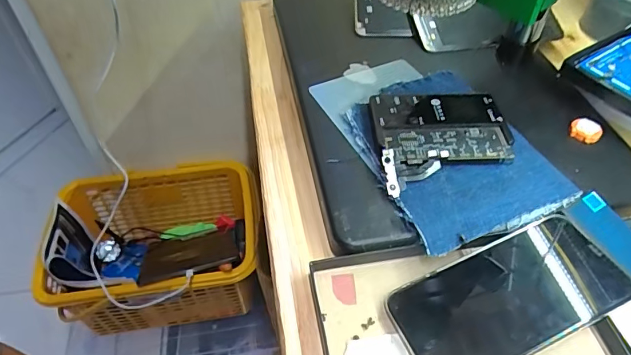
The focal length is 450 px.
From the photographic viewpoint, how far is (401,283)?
29.9 centimetres

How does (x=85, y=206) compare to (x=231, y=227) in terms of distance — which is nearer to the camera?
(x=85, y=206)

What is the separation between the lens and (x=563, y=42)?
479mm

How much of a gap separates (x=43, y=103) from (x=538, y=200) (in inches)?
52.40

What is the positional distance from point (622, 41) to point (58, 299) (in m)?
0.771

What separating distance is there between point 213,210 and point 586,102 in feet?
2.356

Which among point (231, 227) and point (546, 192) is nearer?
point (546, 192)

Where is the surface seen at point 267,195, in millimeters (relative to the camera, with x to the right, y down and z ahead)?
(-38, 15, 360)

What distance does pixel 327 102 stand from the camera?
39.8 cm

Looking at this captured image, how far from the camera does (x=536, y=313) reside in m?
0.265

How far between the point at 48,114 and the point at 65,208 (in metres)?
0.608

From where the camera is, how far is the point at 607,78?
1.202ft

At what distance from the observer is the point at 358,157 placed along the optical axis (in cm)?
35.4

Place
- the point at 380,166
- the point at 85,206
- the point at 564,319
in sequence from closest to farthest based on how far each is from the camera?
1. the point at 564,319
2. the point at 380,166
3. the point at 85,206

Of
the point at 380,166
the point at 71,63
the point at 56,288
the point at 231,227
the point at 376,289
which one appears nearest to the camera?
the point at 376,289

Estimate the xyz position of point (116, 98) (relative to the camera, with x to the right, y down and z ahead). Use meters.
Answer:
(-0.294, -0.117, 0.669)

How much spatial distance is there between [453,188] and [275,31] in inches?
13.43

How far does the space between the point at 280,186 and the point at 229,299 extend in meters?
0.522

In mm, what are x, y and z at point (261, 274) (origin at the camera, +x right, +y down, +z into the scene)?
(-77, 137, 639)

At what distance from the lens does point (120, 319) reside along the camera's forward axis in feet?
2.527

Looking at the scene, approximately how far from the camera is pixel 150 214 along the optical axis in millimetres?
907

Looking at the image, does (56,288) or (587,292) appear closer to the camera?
(587,292)

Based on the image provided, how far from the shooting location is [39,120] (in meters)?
1.261
